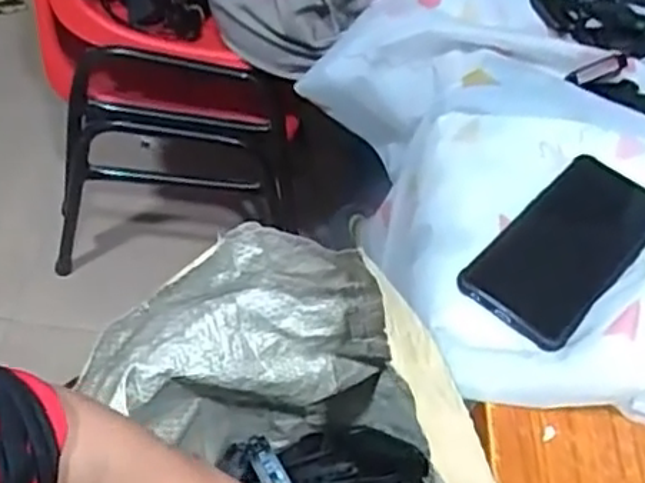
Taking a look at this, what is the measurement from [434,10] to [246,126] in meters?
0.378

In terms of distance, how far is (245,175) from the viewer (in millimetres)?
1063

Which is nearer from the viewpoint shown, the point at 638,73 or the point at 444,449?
the point at 444,449

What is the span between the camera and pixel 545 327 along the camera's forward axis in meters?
0.495

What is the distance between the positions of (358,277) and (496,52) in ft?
0.956

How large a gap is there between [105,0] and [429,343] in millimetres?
686

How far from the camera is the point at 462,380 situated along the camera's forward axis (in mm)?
468

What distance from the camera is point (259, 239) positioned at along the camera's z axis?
0.478 meters

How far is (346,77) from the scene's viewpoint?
2.248 ft

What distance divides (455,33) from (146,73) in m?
0.436

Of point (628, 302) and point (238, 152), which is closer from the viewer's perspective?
point (628, 302)

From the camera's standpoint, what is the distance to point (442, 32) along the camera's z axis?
668 millimetres

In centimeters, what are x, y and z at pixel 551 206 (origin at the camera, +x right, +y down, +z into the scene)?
(15.6, -2.4, 55.3)

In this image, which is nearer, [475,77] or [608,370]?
[608,370]

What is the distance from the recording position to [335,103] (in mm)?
713

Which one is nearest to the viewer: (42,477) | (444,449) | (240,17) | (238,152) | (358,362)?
(42,477)

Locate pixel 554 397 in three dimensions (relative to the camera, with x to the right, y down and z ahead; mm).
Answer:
(130, 88, 454)

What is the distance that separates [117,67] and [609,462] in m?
0.737

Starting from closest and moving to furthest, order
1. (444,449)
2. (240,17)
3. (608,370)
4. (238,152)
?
(444,449)
(608,370)
(240,17)
(238,152)

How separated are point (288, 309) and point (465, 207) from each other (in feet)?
0.457

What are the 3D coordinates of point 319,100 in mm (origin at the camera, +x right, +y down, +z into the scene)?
(-3, -126, 715)

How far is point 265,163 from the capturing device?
1044 millimetres

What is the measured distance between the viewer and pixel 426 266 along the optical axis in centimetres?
52.7
